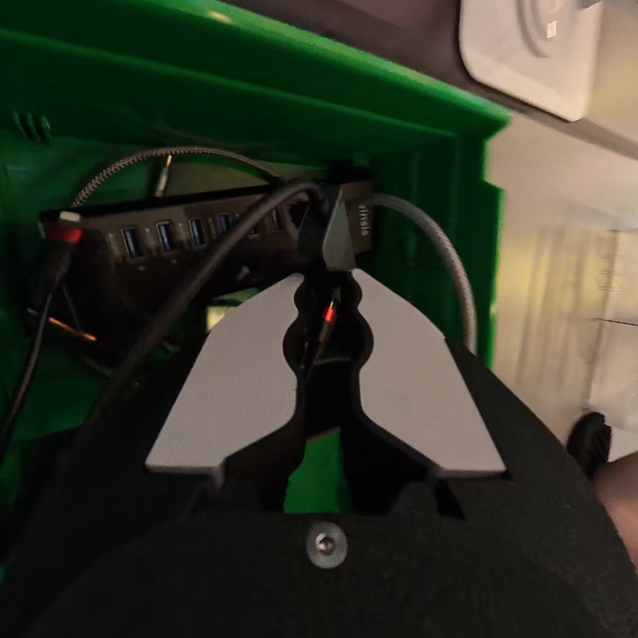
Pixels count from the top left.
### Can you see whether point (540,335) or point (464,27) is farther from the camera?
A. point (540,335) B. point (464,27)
A

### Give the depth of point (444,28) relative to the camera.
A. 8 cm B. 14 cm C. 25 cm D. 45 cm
C

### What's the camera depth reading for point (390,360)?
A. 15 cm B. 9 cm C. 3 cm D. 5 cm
B

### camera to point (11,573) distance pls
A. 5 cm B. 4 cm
A

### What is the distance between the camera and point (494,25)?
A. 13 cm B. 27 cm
B

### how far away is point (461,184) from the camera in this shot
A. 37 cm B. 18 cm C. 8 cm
B

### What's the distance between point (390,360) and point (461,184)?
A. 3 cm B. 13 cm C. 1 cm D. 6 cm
B

